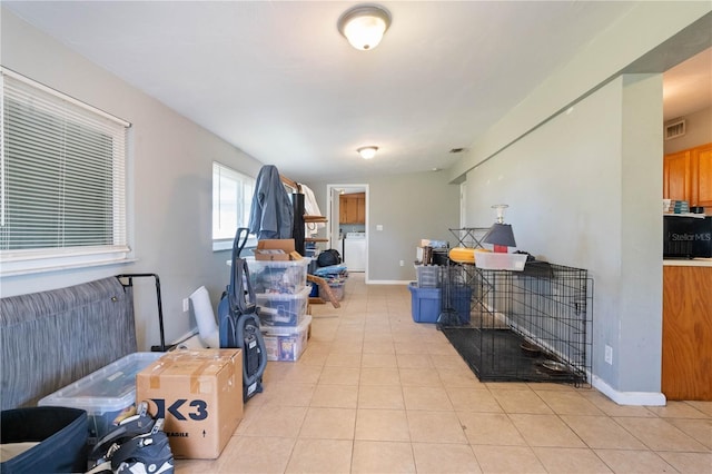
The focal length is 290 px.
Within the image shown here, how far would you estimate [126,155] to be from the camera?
2098mm

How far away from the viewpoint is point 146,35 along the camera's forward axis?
61.8 inches

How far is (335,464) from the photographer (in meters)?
1.35

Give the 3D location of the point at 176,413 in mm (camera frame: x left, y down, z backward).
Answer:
(847, 832, -1379)

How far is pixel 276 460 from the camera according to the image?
138 centimetres

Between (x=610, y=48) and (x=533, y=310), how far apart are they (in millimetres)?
2120

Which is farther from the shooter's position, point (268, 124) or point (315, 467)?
point (268, 124)

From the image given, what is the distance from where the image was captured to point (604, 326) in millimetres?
1939

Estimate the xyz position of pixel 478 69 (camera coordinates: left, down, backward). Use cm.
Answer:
(-90, -122, -214)

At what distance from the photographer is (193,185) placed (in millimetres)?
2840

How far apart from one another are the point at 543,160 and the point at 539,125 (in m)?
0.33

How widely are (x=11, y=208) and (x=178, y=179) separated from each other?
1.24 meters

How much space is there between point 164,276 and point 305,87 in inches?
75.6

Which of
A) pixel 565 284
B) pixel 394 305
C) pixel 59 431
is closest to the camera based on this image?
pixel 59 431

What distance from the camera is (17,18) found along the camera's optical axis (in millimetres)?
1404

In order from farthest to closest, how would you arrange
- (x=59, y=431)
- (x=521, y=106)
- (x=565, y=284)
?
(x=521, y=106) > (x=565, y=284) > (x=59, y=431)

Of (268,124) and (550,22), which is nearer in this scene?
(550,22)

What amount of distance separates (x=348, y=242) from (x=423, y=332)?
15.2 ft

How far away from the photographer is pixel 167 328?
2463 millimetres

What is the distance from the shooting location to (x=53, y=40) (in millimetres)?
1571

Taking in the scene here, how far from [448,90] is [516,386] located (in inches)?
91.6

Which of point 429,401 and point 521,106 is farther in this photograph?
point 521,106

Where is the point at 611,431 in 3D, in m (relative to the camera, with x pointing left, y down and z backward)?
(-1.38, 1.05, -1.58)
